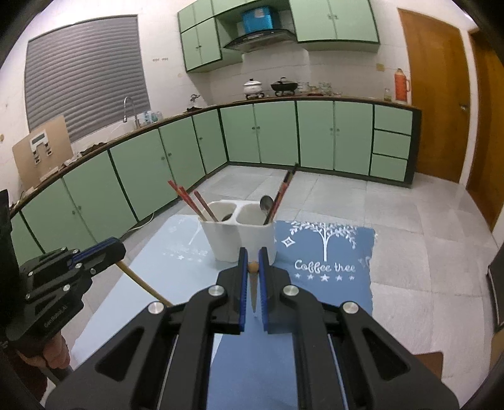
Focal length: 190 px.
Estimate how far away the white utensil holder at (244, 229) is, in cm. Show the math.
Physical size ≈ 14.1 cm
Opposite edges: (203, 230), (274, 232)
Size in pixels = √((274 - 203)² + (232 - 230)²) = 71 px
Distance = focal length × physical size / size in pixels = 190 × 14.1 / 71 = 37.7 cm
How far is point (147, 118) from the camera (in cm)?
178.5
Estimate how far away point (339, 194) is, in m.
1.518
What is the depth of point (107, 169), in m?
1.146
